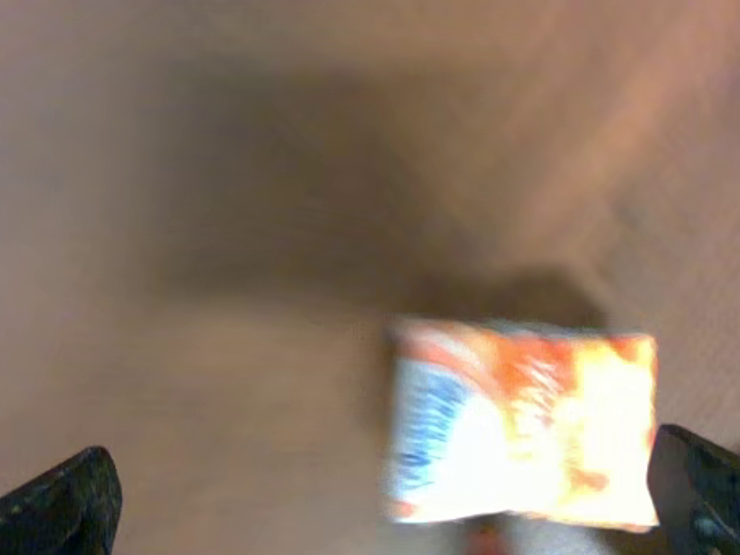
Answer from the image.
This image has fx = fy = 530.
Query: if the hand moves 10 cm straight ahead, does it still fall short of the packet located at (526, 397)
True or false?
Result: false
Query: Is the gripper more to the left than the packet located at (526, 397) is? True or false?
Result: true
